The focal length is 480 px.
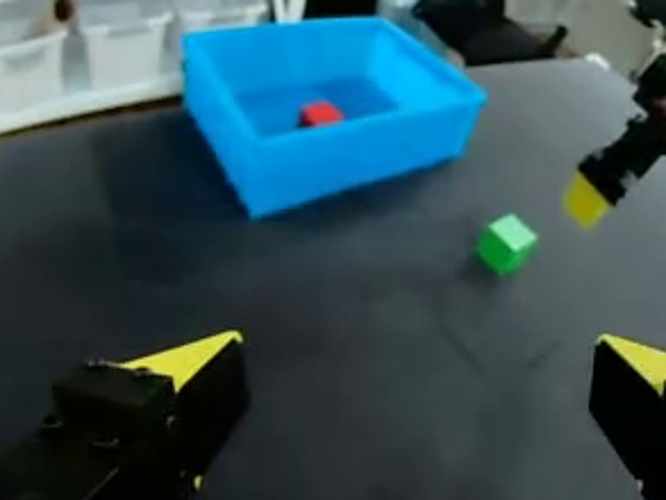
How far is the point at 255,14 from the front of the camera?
1444 mm

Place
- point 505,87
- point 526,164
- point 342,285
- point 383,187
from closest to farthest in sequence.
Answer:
point 342,285 → point 383,187 → point 526,164 → point 505,87

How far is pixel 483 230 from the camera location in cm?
38.3

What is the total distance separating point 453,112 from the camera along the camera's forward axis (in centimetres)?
38.5

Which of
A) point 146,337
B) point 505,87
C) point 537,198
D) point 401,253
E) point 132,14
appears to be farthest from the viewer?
point 132,14

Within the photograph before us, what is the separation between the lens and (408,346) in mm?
297

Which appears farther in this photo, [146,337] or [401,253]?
[401,253]

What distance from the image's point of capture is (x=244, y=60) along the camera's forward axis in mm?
417

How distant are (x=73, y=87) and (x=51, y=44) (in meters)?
0.20

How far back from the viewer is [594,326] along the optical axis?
32.9cm

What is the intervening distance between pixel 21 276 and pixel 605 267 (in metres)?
0.46

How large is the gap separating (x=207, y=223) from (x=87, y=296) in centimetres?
10.4

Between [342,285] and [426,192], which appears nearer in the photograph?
[342,285]

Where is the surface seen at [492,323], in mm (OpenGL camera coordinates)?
(108, -54, -319)

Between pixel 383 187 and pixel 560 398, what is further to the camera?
pixel 383 187

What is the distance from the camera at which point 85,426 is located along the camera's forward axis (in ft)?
0.25

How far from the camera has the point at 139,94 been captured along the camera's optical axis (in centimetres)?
140.6

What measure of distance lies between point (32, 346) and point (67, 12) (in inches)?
47.60

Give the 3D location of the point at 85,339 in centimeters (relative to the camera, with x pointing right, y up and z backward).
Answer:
(-14.9, -5.8, -25.7)

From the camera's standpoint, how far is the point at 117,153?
0.36m

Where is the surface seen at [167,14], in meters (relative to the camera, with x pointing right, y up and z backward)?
(-0.538, 0.686, -1.285)

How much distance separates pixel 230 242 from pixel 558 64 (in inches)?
25.68

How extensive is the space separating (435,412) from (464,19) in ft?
5.28
